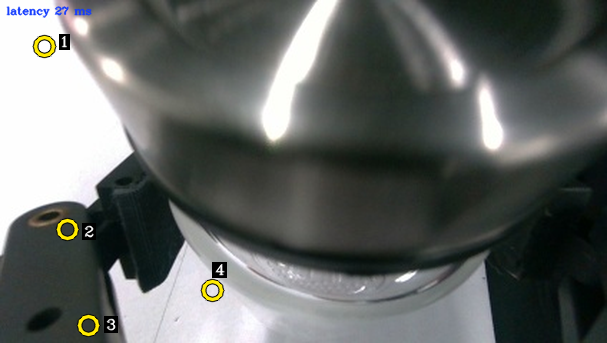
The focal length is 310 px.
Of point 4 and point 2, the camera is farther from point 4.
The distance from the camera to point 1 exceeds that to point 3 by 238 mm.
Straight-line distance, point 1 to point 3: 345 mm.
